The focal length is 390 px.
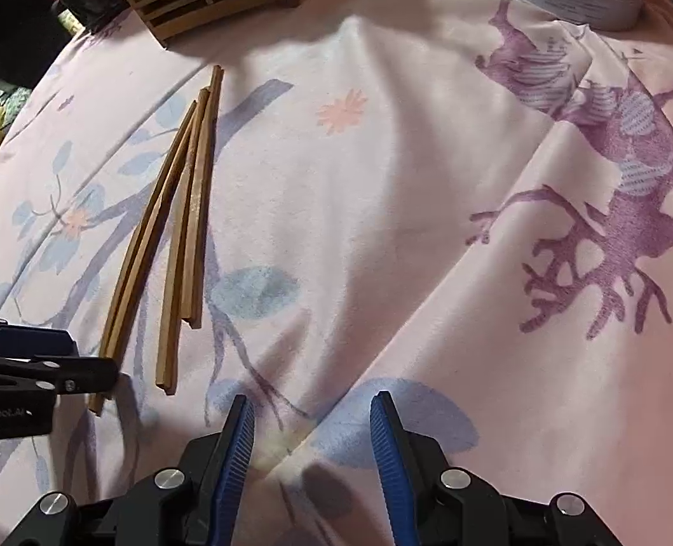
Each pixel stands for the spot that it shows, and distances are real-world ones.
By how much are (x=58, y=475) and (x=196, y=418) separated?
0.11 m

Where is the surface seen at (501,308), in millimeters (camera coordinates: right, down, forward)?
(67, 13, 148)

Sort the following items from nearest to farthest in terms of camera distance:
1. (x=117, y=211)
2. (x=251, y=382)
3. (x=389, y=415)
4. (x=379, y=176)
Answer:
(x=389, y=415) → (x=251, y=382) → (x=379, y=176) → (x=117, y=211)

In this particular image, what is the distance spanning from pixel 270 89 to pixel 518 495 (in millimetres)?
260

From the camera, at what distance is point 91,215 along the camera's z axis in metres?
0.23

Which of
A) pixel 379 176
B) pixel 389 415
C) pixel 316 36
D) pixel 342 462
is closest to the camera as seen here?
pixel 389 415

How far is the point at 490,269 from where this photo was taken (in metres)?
0.15

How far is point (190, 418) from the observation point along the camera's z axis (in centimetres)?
16.0

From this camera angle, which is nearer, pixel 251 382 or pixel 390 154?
pixel 251 382

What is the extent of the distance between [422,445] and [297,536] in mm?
76

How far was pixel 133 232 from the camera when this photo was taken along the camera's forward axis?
8.50 inches

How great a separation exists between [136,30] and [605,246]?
0.50 metres

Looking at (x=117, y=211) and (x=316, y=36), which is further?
(x=316, y=36)

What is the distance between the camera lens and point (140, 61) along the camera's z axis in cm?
31.3

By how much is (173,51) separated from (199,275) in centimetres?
24.9

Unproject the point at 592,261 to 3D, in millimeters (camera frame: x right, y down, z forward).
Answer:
(113, -8, 146)

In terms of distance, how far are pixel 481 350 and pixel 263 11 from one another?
322 mm

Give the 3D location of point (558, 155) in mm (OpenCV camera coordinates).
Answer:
(112, -61, 169)

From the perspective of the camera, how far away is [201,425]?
158mm

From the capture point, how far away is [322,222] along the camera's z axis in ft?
0.60

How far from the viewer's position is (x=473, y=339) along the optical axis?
14.5 centimetres

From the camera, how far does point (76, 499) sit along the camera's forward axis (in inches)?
6.07
